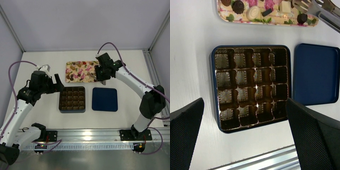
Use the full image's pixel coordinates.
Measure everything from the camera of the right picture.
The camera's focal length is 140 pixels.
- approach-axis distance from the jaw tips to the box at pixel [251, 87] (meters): 0.122
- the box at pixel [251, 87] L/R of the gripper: right
